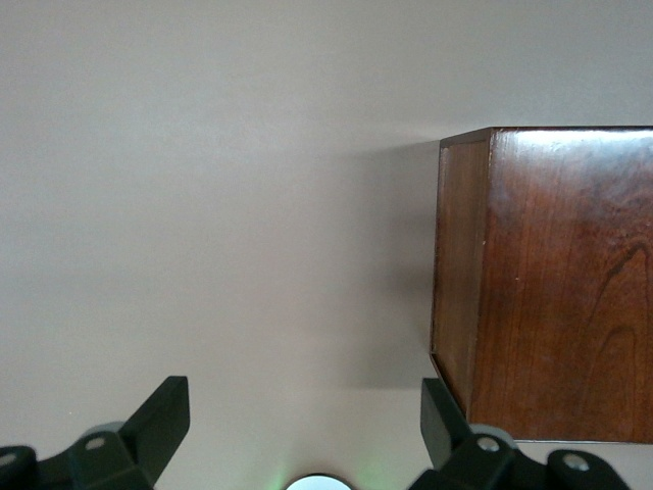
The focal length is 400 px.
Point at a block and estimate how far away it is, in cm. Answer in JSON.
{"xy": [543, 326], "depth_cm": 41.6}
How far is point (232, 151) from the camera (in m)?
0.598
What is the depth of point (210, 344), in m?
0.664
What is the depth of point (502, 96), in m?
0.566
